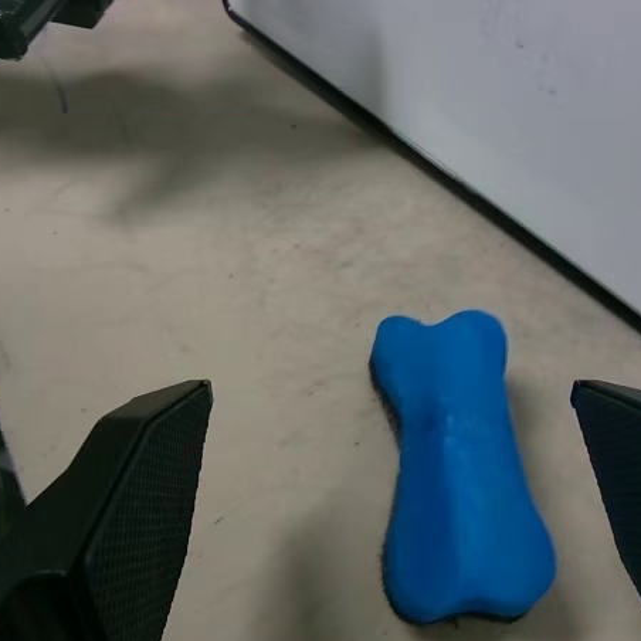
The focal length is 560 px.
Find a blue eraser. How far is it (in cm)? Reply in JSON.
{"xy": [470, 546], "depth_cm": 11.9}
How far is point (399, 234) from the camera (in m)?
0.204
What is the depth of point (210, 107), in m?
0.247
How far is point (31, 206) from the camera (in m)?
0.207
